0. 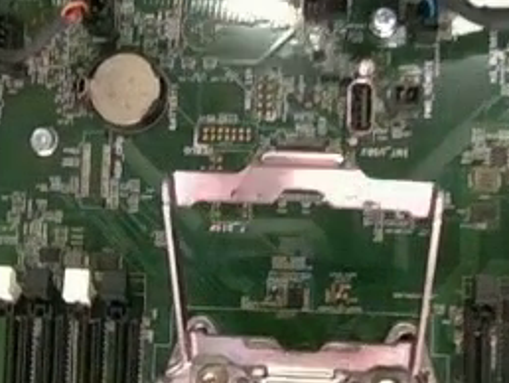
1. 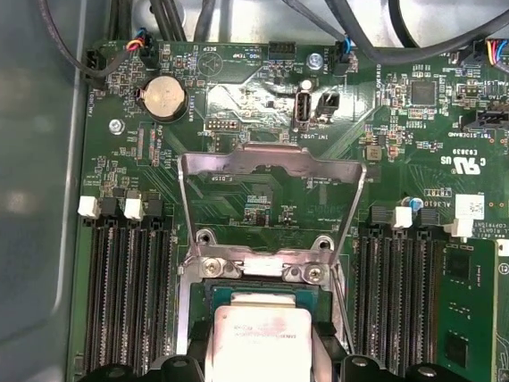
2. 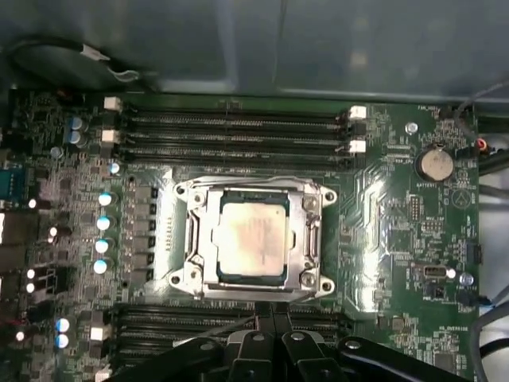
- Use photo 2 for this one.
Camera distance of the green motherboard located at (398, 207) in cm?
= 19.9
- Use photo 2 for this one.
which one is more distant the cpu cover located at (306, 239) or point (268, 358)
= cpu cover located at (306, 239)
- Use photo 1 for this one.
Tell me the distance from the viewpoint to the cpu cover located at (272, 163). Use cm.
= 16.7
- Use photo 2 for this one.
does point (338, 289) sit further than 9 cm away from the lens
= Yes
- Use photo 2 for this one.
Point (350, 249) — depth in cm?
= 19.7
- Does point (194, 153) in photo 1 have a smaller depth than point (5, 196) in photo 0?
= Yes
